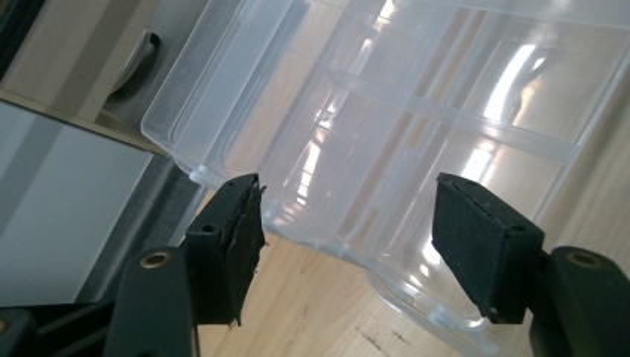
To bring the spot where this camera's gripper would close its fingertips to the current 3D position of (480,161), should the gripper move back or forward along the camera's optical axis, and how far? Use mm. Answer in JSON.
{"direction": "forward", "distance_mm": 187}

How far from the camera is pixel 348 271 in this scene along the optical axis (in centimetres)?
33.2

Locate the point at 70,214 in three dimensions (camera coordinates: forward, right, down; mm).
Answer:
(1191, -913, 138)

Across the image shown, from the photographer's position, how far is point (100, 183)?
48.49 inches

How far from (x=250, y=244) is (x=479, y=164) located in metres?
0.271

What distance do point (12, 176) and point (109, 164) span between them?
277 mm

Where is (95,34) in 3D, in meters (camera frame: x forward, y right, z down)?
(1.068, -0.734, -0.476)

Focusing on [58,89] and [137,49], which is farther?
[137,49]

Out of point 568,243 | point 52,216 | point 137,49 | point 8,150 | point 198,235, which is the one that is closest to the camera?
point 198,235

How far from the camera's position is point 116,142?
1.219 meters

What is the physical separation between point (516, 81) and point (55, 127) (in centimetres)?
128.9

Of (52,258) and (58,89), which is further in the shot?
(52,258)

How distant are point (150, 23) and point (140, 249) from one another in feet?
3.982

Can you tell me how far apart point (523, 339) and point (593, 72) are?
0.768 ft

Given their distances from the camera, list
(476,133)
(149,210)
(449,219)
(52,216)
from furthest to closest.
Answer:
(149,210) > (52,216) > (476,133) > (449,219)

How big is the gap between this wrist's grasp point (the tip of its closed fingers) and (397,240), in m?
0.222

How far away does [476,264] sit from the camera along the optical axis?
8.3cm

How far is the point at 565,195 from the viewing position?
0.870 feet

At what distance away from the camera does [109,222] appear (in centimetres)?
131.9

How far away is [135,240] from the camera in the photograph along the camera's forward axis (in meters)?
1.374

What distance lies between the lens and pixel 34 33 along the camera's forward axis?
0.957m

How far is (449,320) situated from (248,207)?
261mm

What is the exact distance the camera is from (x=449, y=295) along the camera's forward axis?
0.285 metres

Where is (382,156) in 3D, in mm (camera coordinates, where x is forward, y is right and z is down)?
(344, 71, -22)

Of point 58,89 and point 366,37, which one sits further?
point 58,89

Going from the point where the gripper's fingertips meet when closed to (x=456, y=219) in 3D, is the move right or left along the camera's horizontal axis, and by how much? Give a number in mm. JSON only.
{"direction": "right", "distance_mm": 31}

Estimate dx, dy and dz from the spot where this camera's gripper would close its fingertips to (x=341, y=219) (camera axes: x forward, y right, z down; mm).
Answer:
(234, 18, 37)
